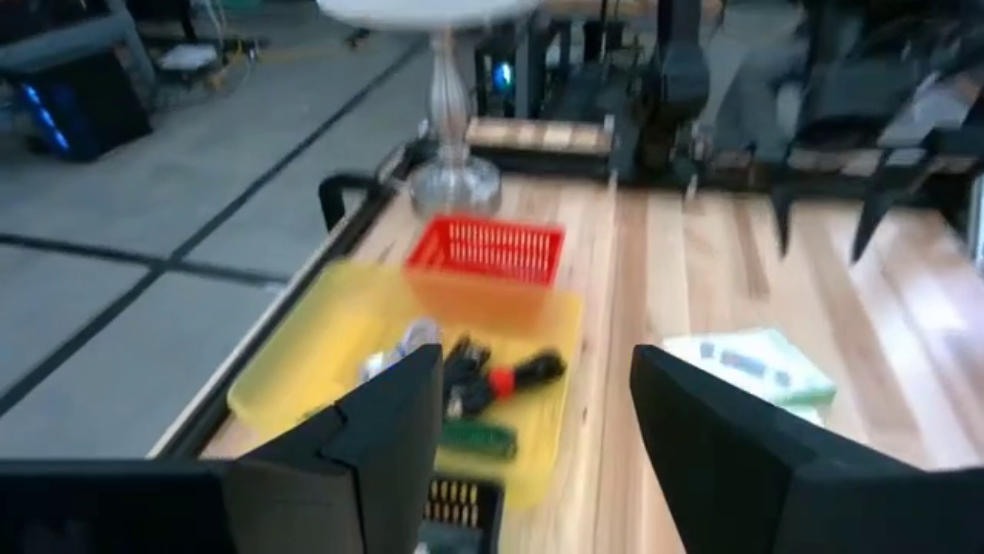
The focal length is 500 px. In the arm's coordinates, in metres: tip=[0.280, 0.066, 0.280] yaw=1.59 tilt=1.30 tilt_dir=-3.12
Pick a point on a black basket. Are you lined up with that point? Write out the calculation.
Black basket: pixel (463, 508)
Going straight down, the gripper lands: below the picture
Offset right in the picture ≈ -0.040 m
Offset up in the picture ≈ 0.111 m
Picture right, in the arm's axes = (cos(yaw), sin(yaw)) = (cos(1.59), sin(1.59)) = (-0.019, 1.000)
Picture up, in the arm's axes = (-sin(yaw), cos(yaw)) = (-1.000, -0.019)
Move = offset right * picture right + offset up * picture up = -0.040 * (-0.019, 1.000) + 0.111 * (-1.000, -0.019) = (-0.110, -0.042) m
New position = tip + move = (0.280, 0.066) + (-0.110, -0.042) = (0.170, 0.024) m
Length of the move = sqrt((-0.110)^2 + (-0.042)^2) = 0.118 m
Lined up (within 0.02 m)? 0.118 >= 0.02, so no
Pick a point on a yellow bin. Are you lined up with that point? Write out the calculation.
Yellow bin: pixel (363, 300)
Going straight down, the gripper lands: below the picture
Offset right in the picture ≈ -0.155 m
Offset up in the picture ≈ 0.334 m
Picture right, in the arm's axes = (cos(yaw), sin(yaw)) = (cos(1.59), sin(1.59)) = (-0.019, 1.000)
Picture up, in the arm's axes = (-sin(yaw), cos(yaw)) = (-1.000, -0.019)
Move = offset right * picture right + offset up * picture up = -0.155 * (-0.019, 1.000) + 0.334 * (-1.000, -0.019) = (-0.331, -0.161) m
New position = tip + move = (0.280, 0.066) + (-0.331, -0.161) = (-0.051, -0.095) m
Length of the move = sqrt((-0.331)^2 + (-0.161)^2) = 0.368 m
Lined up (within 0.02 m)? 0.368 >= 0.02, so no
